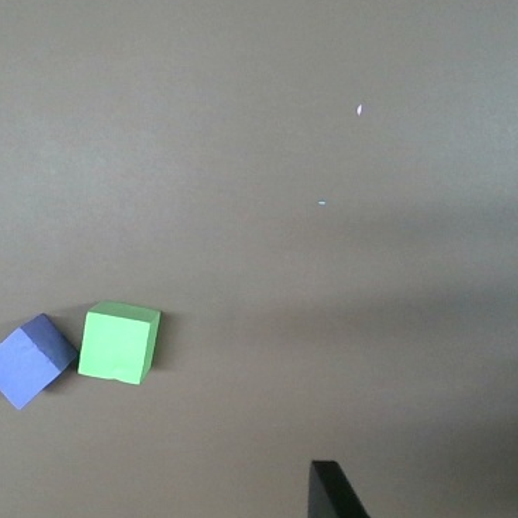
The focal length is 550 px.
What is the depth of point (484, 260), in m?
0.518
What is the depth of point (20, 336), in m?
0.512
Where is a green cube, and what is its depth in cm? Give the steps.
Location: (120, 330)
Edges: (111, 379), (126, 304)
Apparent span = sqrt((126 - 111)**2 + (379 - 304)**2) = 76 px
Actual span ~ 7.3 cm
Depth = focal length * actual span / apparent span = 550 * 7.3 / 76 = 52.8 cm
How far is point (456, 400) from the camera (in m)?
0.540
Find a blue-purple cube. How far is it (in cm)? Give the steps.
Location: (33, 356)
Edges: (8, 337), (48, 383)
Apparent span = sqrt((48 - 8)**2 + (383 - 337)**2) = 61 px
Actual span ~ 5.7 cm
Depth = focal length * actual span / apparent span = 550 * 5.7 / 61 = 51.4 cm
